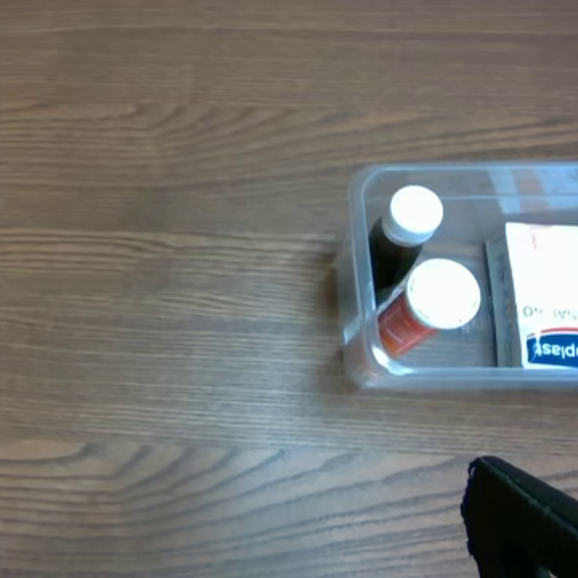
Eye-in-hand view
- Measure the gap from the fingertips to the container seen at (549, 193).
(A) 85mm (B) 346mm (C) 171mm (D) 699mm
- (B)
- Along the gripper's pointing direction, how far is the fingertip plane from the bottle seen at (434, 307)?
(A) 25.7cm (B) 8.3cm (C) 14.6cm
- (C)
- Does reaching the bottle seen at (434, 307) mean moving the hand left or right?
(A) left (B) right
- (B)
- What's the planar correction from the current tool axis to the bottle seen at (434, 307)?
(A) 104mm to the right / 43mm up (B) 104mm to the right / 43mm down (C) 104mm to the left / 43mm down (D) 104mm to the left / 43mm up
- (B)
